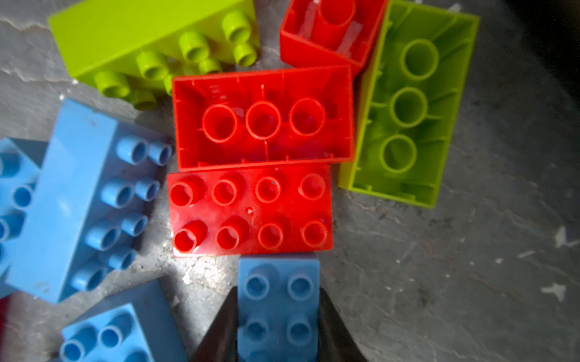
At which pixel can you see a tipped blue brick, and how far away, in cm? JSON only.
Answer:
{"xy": [78, 201], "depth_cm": 6.8}

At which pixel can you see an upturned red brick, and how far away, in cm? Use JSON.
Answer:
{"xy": [263, 115], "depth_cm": 7.7}

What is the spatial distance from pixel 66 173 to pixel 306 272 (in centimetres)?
8.9

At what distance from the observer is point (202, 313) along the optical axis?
0.332 feet

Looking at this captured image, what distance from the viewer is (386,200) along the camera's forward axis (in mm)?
97

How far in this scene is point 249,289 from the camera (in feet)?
0.256

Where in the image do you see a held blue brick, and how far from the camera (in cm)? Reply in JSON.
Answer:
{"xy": [278, 310], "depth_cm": 7.9}

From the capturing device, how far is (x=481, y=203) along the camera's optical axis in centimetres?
9.6

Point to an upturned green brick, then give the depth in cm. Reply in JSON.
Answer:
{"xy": [407, 106], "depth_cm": 7.6}

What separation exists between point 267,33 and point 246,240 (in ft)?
0.281

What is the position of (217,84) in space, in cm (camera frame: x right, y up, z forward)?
(-2.2, 3.3, 7.4)

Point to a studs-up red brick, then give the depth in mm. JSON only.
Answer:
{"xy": [250, 210], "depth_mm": 79}

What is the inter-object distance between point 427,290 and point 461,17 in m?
0.107

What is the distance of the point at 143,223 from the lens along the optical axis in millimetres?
94

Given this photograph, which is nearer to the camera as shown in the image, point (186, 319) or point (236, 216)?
point (236, 216)

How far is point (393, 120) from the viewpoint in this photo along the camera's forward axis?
0.238 ft

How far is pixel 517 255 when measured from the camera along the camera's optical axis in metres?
0.097

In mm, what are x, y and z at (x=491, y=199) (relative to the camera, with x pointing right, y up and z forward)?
(101, -8, 95)

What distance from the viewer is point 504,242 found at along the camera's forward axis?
3.79 inches

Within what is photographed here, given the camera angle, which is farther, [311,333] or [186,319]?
[186,319]

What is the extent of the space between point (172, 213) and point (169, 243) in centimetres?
3.0
